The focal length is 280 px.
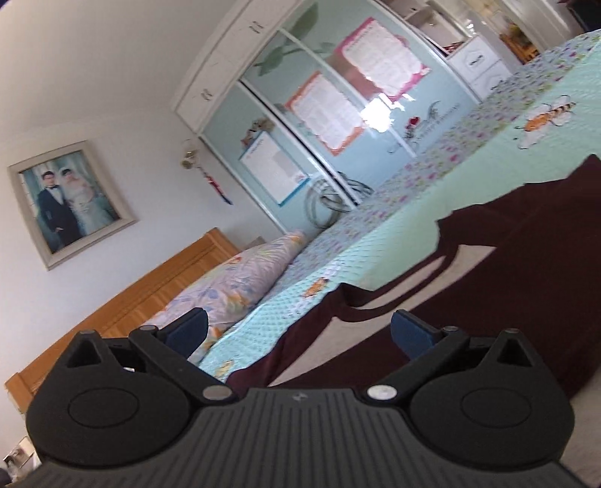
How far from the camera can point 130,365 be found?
0.075m

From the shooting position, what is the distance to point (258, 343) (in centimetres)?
57.4

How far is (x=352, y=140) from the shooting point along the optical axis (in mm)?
2146

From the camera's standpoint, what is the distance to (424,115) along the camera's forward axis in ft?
5.971

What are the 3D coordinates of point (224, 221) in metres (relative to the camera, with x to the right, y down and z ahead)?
(-0.658, -0.196, 2.330)

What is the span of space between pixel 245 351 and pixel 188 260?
49.60 inches

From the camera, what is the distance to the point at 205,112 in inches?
99.18

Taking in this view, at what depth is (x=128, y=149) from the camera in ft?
6.465

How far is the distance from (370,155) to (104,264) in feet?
6.845

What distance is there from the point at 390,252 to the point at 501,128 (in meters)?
0.397

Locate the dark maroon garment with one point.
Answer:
[488,270]

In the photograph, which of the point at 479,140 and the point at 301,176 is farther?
the point at 301,176

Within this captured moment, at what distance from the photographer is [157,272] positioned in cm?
150.1

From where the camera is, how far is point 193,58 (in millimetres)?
2206

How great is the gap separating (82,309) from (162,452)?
5.575ft

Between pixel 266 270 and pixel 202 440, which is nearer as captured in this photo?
pixel 202 440

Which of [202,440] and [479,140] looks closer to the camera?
[202,440]

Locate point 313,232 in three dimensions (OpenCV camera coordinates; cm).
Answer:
(10.7, -11.3, 263.1)
